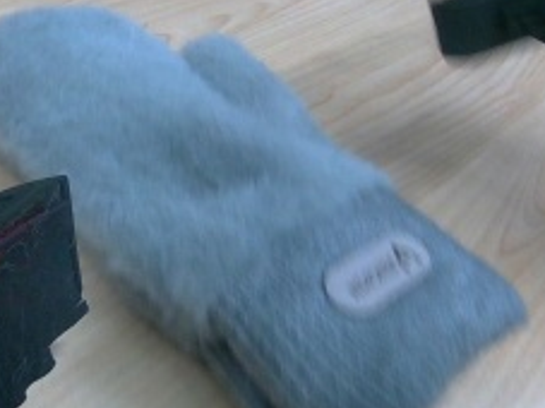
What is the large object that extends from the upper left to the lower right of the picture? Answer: It is a fuzzy knitted mitten.
Is the small oval label at (378, 274) farther from the camera than the surface at (534, 87), or is it the other way around? Answer: The surface at (534, 87).
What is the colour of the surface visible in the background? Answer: Light brown or beige
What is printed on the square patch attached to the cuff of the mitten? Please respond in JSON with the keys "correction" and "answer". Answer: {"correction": "The patch on the cuff is oval, not square.", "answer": "It bears small dark markings that are too blurred to read."}
How far apart, point to point, are the surface at (534, 87) and the small oval label at (378, 274)? Answer: 29.3 centimetres.
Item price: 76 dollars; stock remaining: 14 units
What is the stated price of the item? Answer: The stated price of the item is 76 dollars.
How far into the scene is the surface at (512, 85), counting from the camera? Answer: 36.4 centimetres.
